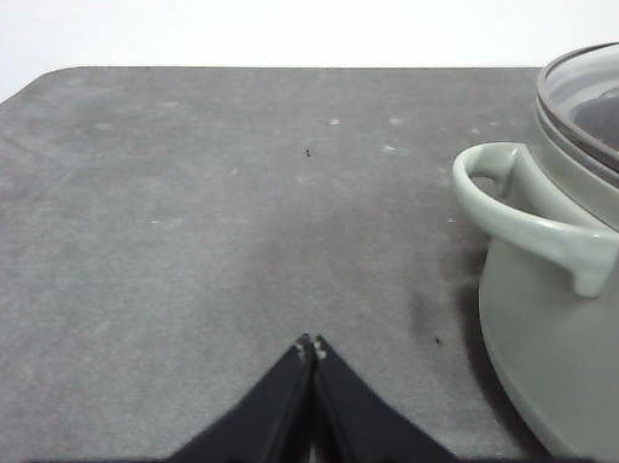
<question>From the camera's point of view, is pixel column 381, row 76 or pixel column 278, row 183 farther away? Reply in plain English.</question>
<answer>The more distant is pixel column 381, row 76.</answer>
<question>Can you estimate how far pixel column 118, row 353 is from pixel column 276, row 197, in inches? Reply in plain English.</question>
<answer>The distance is about 7.5 inches.</answer>
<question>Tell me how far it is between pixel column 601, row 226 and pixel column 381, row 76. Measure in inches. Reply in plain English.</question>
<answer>Straight line: 22.4 inches.</answer>
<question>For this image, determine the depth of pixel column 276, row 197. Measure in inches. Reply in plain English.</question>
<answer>It's roughly 17.4 inches from the lens.</answer>
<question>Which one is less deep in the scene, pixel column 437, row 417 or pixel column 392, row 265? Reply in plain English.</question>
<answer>Going with pixel column 437, row 417.</answer>
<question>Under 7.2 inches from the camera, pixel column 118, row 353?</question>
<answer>no</answer>
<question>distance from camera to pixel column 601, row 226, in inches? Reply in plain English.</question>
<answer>The camera is 7.0 inches from pixel column 601, row 226.</answer>
